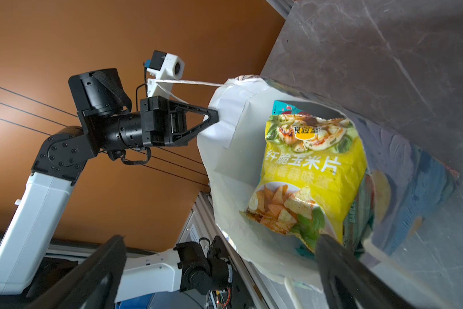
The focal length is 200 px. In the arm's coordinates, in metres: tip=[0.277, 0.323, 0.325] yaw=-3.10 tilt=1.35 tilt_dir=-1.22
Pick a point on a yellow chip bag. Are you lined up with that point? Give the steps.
Yellow chip bag: pixel (304, 201)
Spot straight below the gripper: (427, 287)
Gap right in the picture: about -0.020 m
Gap up in the picture: about 0.058 m
Picture right, in the arm's axes = (cos(yaw), sin(yaw)) = (cos(-3.10), sin(-3.10)) = (-0.999, -0.042)
Picture up, in the arm's axes = (-sin(yaw), cos(yaw)) = (0.042, -0.999)
Move = gap right * picture right + gap up * picture up = -0.020 * (-0.999, -0.042) + 0.058 * (0.042, -0.999) = (0.022, -0.057) m
Target = tip + move = (0.277, 0.323) + (0.022, -0.057) = (0.299, 0.266) m
Length of the move = sqrt(0.022^2 + (-0.057)^2) = 0.061 m
Lined up (within 0.02 m)? 0.061 >= 0.02, so no
